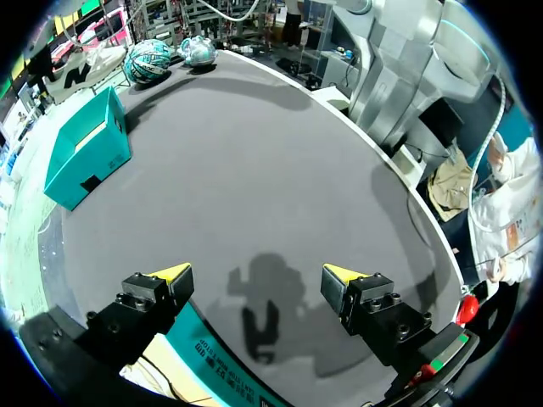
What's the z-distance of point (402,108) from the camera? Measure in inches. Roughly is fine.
20 inches.

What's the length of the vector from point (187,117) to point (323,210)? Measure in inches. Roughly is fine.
18 inches.

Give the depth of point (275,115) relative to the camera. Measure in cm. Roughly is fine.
48 centimetres.

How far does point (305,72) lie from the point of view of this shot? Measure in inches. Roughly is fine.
80 inches.

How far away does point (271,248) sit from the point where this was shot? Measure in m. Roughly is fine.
0.33 metres.

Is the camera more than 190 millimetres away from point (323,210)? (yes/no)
Yes.

